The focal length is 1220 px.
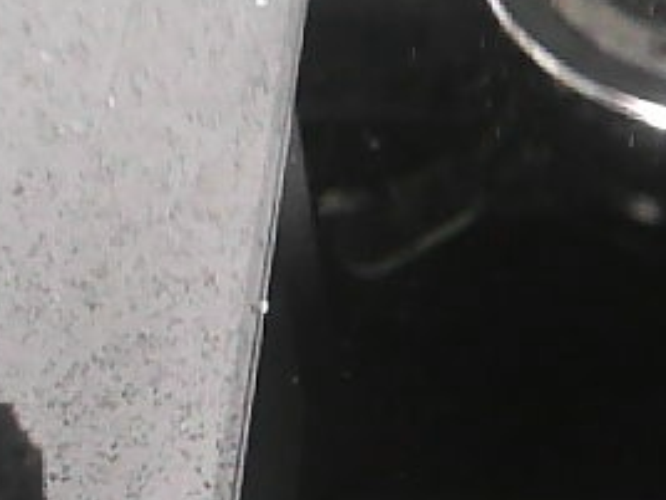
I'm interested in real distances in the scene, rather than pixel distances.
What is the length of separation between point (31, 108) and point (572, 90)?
0.577 feet

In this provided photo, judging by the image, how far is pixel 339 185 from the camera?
37.9 cm

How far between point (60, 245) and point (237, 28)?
10.0 centimetres

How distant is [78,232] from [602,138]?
164 mm

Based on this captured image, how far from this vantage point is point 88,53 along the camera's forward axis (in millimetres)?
422

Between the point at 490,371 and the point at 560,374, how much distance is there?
1.9 centimetres

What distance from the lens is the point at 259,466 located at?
327 millimetres

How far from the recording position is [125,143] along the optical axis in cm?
39.9

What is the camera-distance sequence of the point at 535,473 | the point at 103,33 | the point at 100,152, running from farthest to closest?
the point at 103,33
the point at 100,152
the point at 535,473

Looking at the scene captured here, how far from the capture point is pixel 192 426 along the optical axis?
13.32 inches

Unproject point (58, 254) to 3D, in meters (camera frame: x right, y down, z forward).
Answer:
(-0.081, 0.001, 0.375)

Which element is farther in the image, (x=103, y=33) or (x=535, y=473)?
(x=103, y=33)

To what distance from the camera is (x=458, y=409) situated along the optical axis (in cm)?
33.0

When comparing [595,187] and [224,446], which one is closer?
[224,446]

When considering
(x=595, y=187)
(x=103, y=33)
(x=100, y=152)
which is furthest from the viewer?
(x=103, y=33)

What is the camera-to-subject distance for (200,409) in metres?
0.34

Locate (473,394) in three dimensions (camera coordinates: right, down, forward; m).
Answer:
(0.038, 0.040, 0.332)

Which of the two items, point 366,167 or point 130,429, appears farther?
point 366,167

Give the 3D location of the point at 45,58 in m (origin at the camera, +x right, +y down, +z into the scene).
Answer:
(-0.095, -0.064, 0.422)

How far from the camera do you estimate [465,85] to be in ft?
1.30

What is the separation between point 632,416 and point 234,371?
0.11m

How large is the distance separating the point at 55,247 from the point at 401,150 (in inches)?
4.25

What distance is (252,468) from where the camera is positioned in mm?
327
